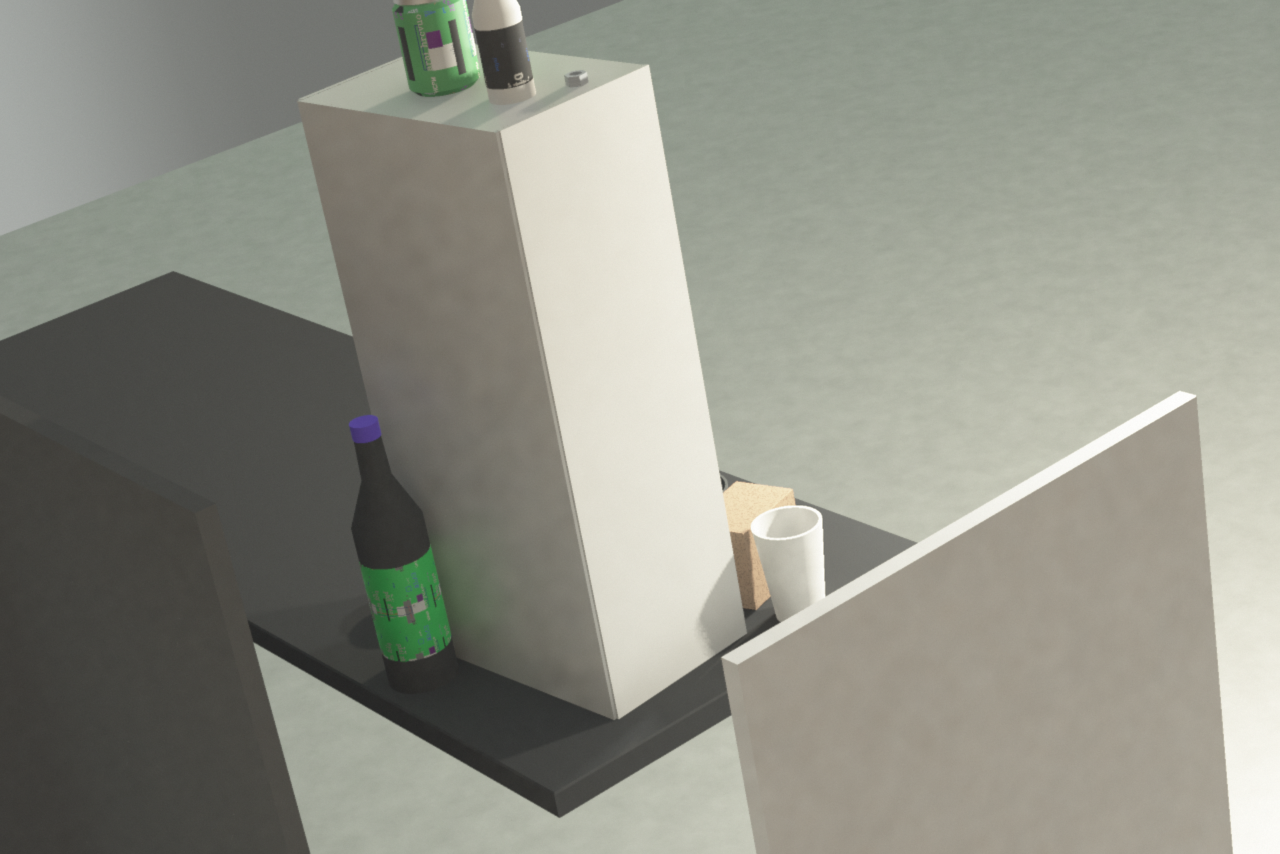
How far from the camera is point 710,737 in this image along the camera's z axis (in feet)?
12.508

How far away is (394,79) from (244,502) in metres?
0.837

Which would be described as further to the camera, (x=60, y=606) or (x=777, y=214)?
(x=777, y=214)

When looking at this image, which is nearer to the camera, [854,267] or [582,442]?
[582,442]

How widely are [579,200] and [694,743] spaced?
1715mm

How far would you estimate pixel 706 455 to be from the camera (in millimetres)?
2439

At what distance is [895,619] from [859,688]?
0.218 ft

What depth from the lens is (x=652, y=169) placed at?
2309mm

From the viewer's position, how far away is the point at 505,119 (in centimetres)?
219.8

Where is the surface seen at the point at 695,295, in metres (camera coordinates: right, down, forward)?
(0.128, -0.302, 5.542)

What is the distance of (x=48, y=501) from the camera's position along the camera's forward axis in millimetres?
2252

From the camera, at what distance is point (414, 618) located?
250.1 cm

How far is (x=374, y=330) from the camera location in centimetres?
244.4

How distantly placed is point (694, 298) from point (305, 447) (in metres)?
2.439

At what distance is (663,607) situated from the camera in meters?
2.437

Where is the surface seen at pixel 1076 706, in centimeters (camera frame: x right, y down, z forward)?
(40.6, 26.0, 224.2)

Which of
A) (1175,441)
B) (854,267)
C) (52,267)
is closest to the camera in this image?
(1175,441)
